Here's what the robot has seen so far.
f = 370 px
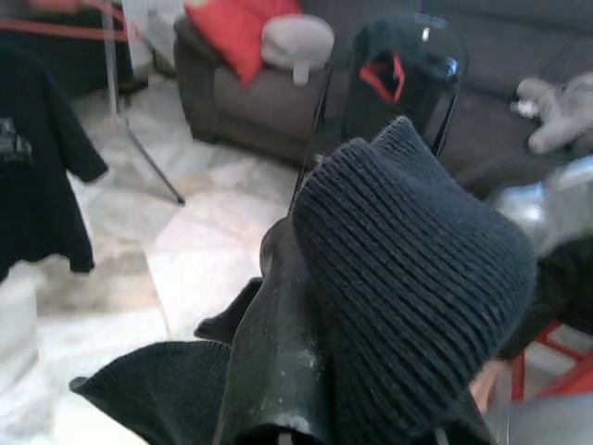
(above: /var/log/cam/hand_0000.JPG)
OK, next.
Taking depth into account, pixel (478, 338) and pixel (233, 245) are 117.1 cm apart.
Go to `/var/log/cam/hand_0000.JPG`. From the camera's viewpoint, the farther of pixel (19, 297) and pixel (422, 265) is pixel (19, 297).
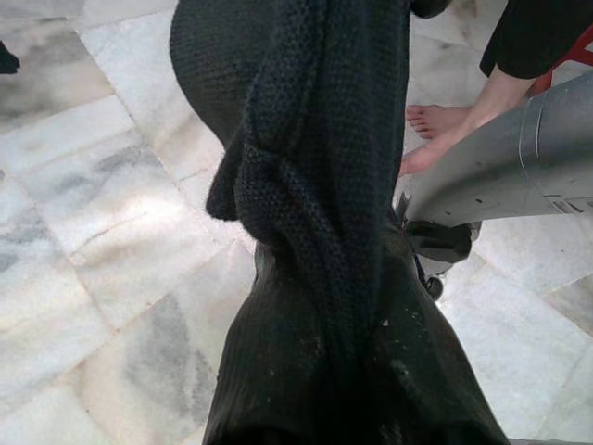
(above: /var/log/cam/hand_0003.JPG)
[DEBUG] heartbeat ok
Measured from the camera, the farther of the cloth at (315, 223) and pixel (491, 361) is pixel (491, 361).
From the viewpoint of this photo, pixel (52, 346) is 70.0 cm away.
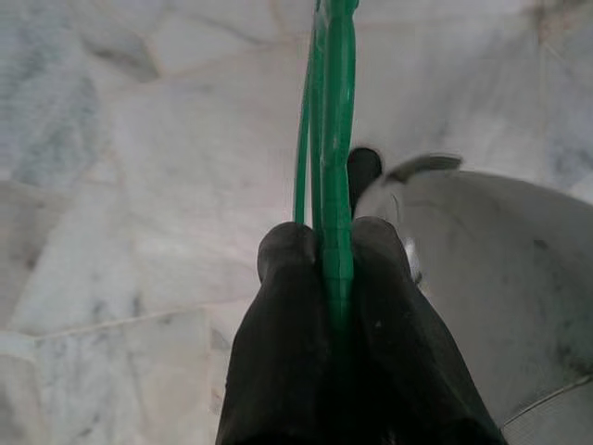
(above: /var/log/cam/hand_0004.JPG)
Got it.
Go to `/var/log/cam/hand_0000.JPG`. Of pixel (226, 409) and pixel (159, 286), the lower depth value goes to pixel (226, 409).
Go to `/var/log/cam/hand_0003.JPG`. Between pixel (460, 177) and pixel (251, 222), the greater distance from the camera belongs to pixel (460, 177).
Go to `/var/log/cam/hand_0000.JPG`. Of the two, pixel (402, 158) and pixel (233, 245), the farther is pixel (233, 245).
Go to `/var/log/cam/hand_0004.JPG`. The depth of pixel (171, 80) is 56.9 cm.
